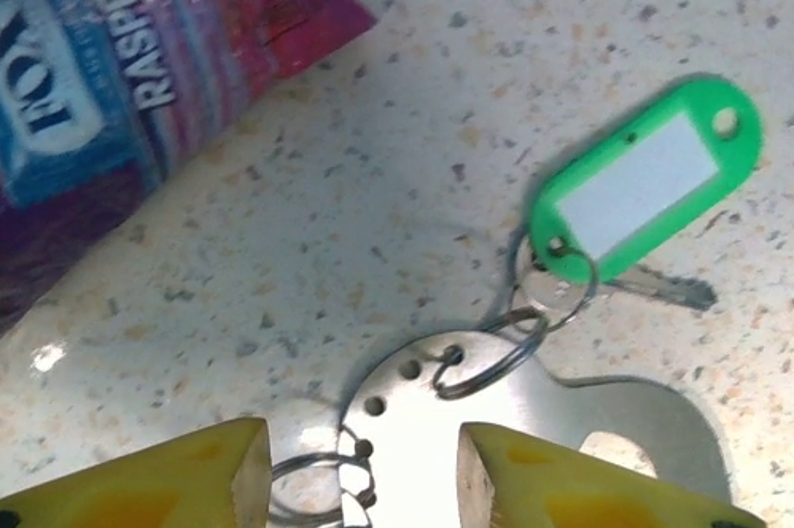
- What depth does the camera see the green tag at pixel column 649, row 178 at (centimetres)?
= 11.6
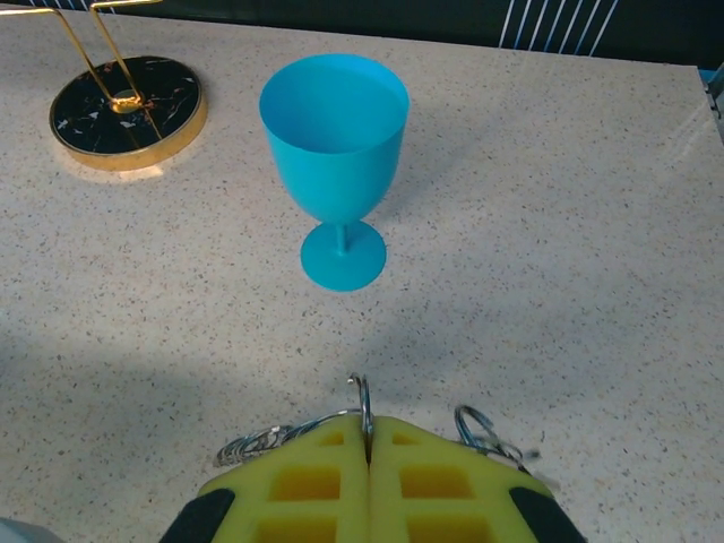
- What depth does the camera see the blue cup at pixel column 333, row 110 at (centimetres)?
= 27.7
